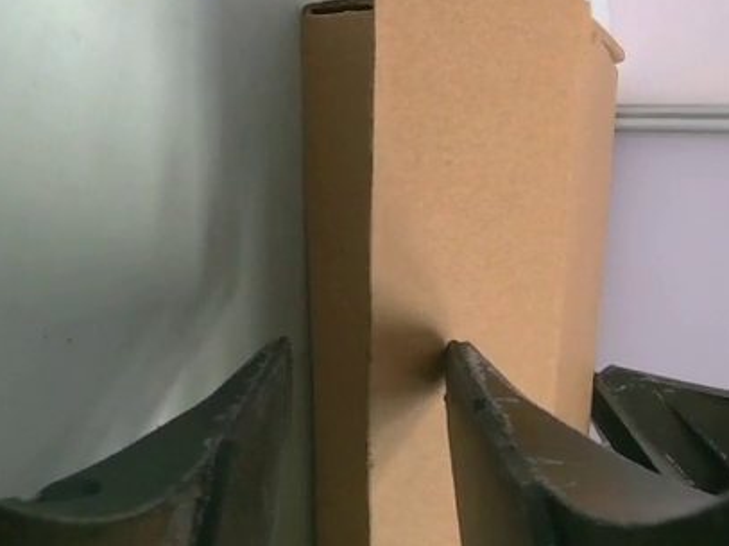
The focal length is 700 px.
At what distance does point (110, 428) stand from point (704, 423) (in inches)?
12.29

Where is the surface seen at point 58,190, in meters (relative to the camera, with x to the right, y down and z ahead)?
(-0.050, -0.013, 0.114)

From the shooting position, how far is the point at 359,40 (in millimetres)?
167

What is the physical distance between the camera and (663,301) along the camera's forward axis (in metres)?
0.84

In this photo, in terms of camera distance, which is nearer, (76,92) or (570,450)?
(570,450)

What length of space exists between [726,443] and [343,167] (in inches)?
10.88

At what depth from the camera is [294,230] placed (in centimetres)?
18.7

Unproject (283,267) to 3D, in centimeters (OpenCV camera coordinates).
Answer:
(-2.1, -0.1, 18.4)

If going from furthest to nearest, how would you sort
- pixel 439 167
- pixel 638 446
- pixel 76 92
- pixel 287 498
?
pixel 638 446, pixel 287 498, pixel 439 167, pixel 76 92

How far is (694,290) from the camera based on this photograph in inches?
32.67

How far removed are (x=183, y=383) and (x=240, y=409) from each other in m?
0.05

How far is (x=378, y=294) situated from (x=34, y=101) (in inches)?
2.78

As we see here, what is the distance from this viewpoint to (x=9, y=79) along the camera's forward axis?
0.10 meters

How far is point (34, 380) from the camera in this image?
0.372 ft

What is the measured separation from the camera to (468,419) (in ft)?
0.36

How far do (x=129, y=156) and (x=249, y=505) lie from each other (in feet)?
0.22

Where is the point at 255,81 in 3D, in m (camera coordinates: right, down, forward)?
(-0.025, -0.045, 0.163)

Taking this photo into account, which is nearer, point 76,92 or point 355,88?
point 76,92

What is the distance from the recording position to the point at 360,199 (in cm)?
17.1

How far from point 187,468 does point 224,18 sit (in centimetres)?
10.4

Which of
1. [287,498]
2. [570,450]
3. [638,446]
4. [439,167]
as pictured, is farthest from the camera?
[638,446]

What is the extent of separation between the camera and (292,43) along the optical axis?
0.579 ft

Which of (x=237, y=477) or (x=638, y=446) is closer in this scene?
(x=237, y=477)
